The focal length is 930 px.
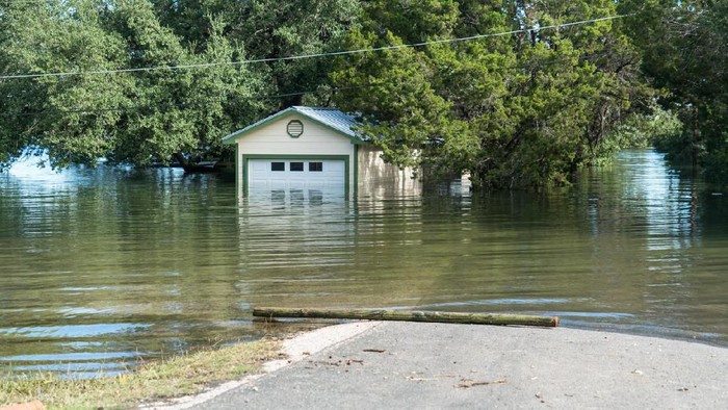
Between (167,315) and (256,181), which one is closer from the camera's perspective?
(167,315)

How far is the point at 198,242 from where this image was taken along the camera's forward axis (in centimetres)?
2152

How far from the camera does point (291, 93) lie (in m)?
51.9

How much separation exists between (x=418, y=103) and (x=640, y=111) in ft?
43.1

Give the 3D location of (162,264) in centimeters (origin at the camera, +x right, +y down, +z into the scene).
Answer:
(-390, 116, 1794)

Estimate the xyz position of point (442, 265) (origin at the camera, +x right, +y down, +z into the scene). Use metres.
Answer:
(1.47, 1.14, 17.36)

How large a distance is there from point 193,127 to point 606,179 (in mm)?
23004

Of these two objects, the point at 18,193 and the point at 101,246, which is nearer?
the point at 101,246

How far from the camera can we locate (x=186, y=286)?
1524 cm

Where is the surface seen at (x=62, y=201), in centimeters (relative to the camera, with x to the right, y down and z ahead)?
(-1194, -14, 3675)

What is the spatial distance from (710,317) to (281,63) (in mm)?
40592

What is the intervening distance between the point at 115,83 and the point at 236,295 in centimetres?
3516

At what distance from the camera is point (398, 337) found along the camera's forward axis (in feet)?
33.4

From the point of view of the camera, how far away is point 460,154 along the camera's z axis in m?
36.9

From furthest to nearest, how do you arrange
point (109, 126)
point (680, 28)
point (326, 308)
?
point (109, 126)
point (680, 28)
point (326, 308)

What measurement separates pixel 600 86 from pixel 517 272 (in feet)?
81.6

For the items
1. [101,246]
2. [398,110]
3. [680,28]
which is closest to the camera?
[101,246]

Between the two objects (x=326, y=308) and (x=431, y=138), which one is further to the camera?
(x=431, y=138)

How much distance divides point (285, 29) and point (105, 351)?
40.0m

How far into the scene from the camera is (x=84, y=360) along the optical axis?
33.2 ft

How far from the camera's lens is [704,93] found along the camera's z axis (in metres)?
31.7

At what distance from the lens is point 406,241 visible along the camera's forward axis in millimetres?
21281

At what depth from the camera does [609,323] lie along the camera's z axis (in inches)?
469
